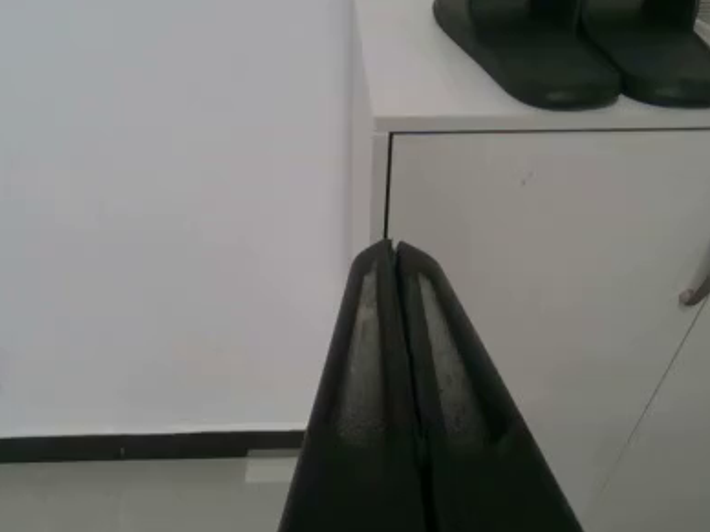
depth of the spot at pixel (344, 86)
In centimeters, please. Approx. 65.2 cm
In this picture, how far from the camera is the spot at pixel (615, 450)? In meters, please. Approx. 0.604 m
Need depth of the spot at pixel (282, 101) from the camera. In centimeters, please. Approx. 66.1 cm
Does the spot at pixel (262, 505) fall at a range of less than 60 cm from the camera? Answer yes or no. No
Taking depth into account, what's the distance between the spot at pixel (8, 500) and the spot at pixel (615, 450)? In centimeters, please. Approx. 95.6 cm
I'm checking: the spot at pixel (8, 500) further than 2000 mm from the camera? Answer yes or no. No
